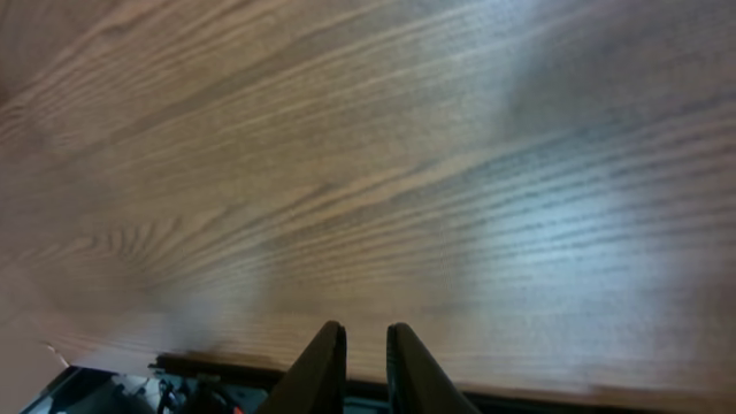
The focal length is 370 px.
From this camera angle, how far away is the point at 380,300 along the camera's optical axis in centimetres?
29.8

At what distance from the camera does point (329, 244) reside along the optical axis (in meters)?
0.291

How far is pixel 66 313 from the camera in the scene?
24.36 inches

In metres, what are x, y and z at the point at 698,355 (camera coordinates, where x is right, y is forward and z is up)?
(0.192, 0.213, -0.087)

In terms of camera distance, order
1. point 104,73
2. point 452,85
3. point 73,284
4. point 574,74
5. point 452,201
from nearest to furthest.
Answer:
point 574,74 → point 452,85 → point 452,201 → point 104,73 → point 73,284

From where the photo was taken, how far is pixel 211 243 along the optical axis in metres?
0.354

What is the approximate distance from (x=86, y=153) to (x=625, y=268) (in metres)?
0.460

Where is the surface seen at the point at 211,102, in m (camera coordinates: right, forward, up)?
(-0.112, 0.271, 0.075)

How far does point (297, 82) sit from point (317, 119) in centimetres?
2.6

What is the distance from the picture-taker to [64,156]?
38.7cm

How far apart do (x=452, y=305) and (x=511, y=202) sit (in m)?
0.094

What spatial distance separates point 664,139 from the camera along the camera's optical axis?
17.1 cm

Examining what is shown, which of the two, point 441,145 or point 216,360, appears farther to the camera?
point 216,360

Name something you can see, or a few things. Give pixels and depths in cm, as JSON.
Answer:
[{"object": "blurred table", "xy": [461, 150], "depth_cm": 21.2}]

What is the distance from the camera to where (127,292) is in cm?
48.2

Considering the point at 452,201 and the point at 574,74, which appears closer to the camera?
the point at 574,74

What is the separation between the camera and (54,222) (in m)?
0.471

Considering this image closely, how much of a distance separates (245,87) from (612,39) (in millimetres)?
210
